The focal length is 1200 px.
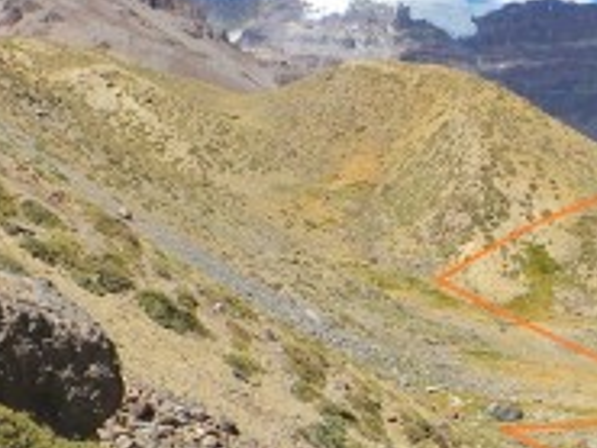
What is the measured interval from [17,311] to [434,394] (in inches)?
1145

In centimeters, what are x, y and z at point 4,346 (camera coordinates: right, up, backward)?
(-524, -227, -2343)

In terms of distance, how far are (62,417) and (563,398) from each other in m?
38.2

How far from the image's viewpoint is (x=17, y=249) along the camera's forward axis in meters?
33.0

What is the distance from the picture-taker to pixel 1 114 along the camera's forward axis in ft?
212

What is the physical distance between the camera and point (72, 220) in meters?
38.4

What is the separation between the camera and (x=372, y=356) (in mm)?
56570

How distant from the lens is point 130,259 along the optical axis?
36596mm

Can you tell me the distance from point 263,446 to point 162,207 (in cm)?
4470

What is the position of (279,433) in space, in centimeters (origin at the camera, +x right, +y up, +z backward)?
(-41, -511, -2966)

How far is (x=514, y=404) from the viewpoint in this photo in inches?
2105

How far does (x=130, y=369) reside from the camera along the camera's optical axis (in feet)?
95.2

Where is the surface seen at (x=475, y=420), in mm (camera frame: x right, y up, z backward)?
(6919, -7728, -46369)

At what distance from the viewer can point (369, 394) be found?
35.4 meters

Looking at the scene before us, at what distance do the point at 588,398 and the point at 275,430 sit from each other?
3294 centimetres

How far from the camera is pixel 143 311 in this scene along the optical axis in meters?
32.9
